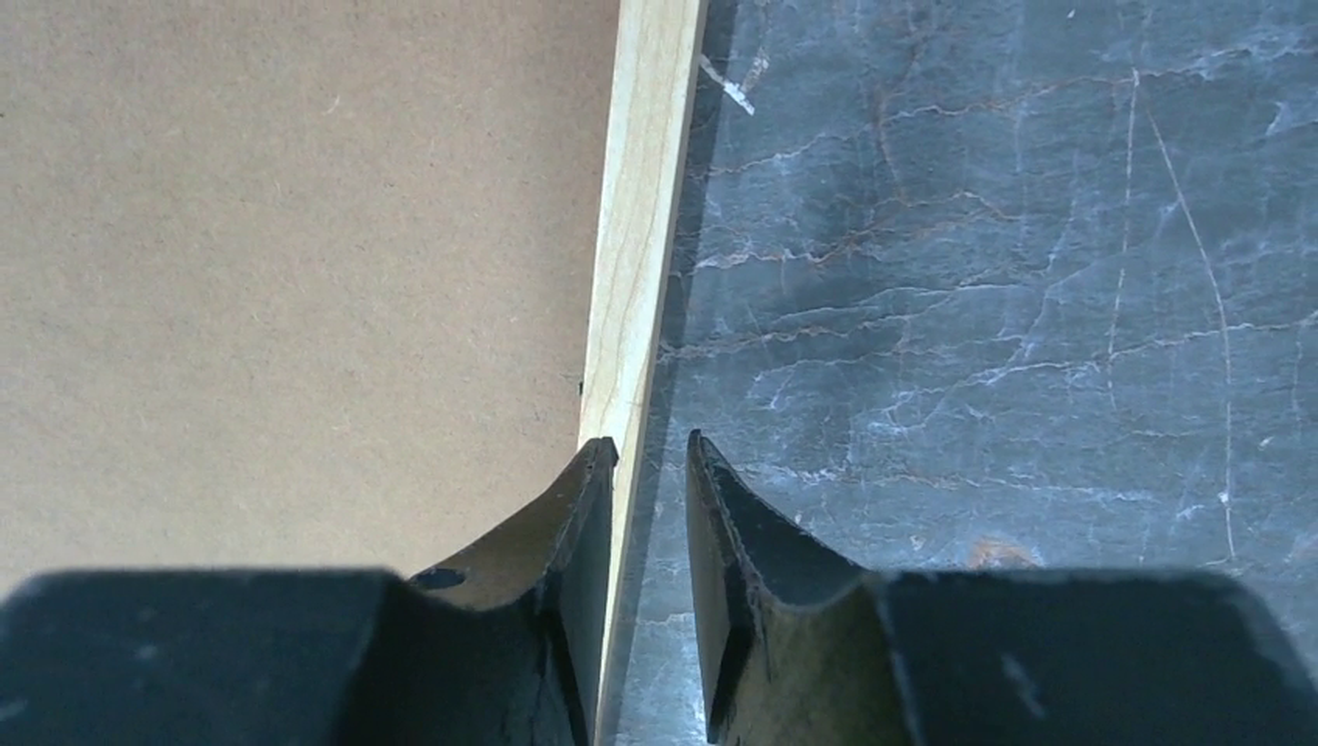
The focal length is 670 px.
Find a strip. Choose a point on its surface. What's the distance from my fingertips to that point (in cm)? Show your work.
Where the fingertips would meet: at (648, 451), depth ≈ 15.0 cm
Strip: at (647, 97), depth ≈ 14.0 cm
Ahead = object depth − fingertip depth = 14.0 − 15.0 = -1.0 cm
Right of the fingertips ≈ 0.0 cm
Down from the fingertips ≈ -7.5 cm
Straight-line distance = √(ahead² + right² + down²) = √((-1.0)² + 0.0² + (-7.5)²) = 7.6 cm
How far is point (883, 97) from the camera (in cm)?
13.9
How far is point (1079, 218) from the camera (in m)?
0.143
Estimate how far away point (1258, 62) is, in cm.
12.6
